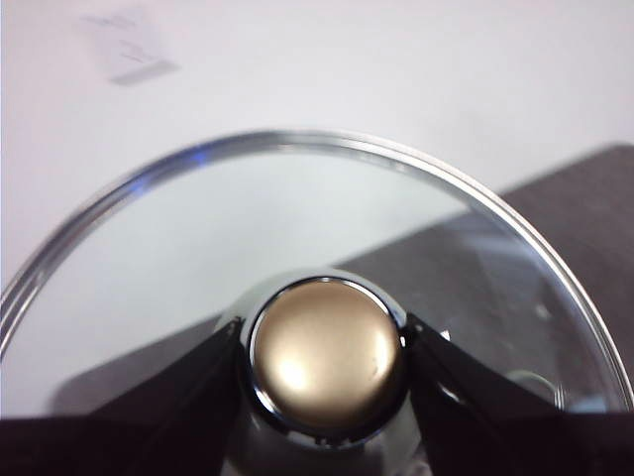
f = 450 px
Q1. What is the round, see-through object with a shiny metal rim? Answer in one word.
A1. Lid

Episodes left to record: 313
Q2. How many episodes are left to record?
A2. There are 313 episodes left to record.

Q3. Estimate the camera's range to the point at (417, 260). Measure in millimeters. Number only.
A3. 802

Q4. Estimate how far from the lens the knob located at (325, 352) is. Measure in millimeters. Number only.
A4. 114

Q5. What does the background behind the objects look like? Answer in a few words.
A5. A white surface beside a dark one

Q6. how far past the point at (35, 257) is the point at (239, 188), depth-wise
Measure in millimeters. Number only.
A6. 475

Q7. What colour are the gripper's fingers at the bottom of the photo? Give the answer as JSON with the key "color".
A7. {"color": "black"}

